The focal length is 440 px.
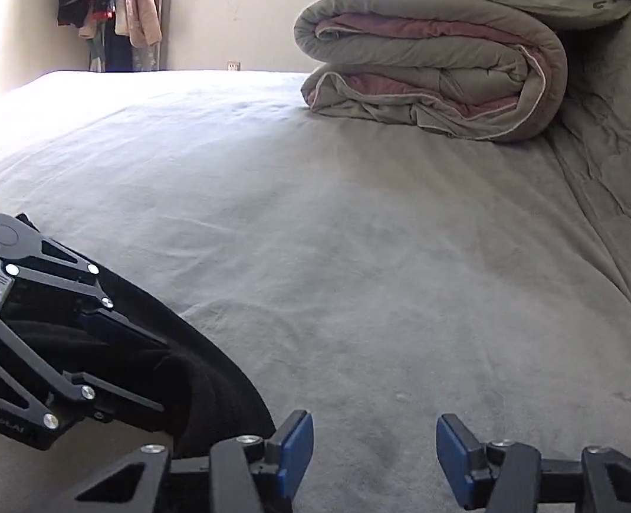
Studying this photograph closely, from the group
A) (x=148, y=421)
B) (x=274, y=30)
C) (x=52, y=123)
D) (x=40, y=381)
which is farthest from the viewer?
(x=274, y=30)

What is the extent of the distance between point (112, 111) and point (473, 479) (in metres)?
1.046

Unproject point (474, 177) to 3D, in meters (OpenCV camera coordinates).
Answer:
(0.200, -0.105, 0.532)

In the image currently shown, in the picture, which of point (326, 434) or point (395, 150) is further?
point (395, 150)

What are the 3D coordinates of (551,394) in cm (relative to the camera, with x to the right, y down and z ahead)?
(13.7, 7.8, 22.1)

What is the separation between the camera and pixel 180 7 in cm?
227.7

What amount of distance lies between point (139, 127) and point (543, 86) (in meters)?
0.717

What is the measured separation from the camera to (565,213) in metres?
0.433

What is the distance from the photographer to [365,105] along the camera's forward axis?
0.785 meters

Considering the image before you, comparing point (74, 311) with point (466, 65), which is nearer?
point (74, 311)

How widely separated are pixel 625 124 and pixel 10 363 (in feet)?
2.337

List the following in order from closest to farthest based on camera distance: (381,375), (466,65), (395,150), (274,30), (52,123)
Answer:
(381,375) < (395,150) < (466,65) < (52,123) < (274,30)

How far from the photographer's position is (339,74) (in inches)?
31.25

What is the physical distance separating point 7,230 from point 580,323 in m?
0.383

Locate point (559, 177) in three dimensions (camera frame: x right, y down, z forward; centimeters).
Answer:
(33.9, -12.2, 54.8)

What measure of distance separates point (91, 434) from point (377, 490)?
0.530 feet

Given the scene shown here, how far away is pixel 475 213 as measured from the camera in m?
0.434

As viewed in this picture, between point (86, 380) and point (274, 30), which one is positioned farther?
point (274, 30)

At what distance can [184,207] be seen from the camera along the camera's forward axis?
0.454m

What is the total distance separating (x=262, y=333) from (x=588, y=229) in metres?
0.348

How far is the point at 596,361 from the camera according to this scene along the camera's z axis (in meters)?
0.236

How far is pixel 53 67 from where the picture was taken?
2155mm

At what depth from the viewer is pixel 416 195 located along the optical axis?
0.477 m
